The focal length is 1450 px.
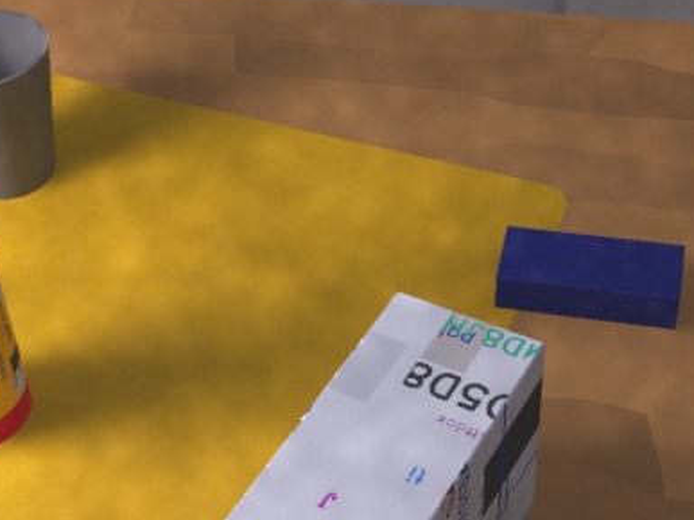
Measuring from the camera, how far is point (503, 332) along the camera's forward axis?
1.808 ft

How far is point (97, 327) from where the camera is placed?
2.319ft

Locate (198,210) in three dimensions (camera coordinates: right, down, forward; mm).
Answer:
(-79, -26, 768)

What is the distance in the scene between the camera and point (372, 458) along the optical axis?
509mm

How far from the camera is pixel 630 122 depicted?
80.8cm

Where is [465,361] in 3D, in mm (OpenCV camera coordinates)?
(44, 38, 541)

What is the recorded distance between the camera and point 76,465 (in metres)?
0.64

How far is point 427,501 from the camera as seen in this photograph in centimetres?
49.4

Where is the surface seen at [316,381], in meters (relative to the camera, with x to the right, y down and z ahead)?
(-0.014, 0.056, 0.675)

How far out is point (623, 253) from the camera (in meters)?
0.70

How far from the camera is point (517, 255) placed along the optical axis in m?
0.70

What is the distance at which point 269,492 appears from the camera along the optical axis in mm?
499

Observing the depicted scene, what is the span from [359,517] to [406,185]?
12.36 inches
